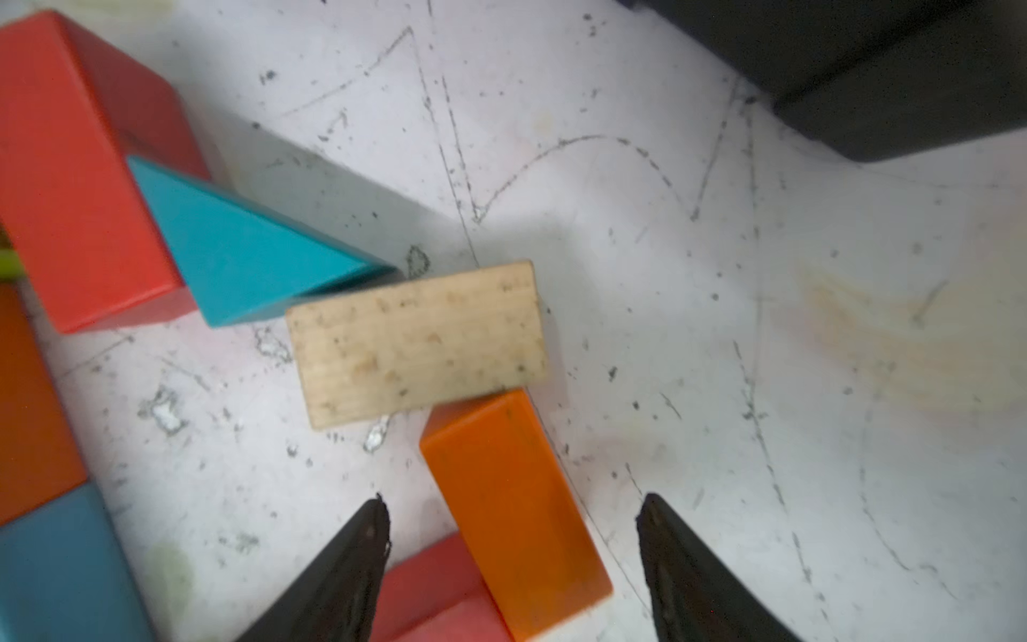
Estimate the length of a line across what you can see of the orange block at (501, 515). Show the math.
True size ≈ 3.0 cm
Opposite edges: (460, 535), (567, 484)
Size in the image = sqrt((567 - 460)^2 + (535 - 484)^2) = 119 px
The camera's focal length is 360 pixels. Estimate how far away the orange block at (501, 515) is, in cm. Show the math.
Depth = focal length * true size / size in the image = 360 * 3.0 / 119 = 9.1 cm
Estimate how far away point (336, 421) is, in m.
0.087
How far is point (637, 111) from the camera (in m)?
0.116
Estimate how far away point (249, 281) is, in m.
0.082
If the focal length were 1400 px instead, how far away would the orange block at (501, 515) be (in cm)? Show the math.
Depth = focal length * true size / size in the image = 1400 * 3.0 / 119 = 35.3 cm
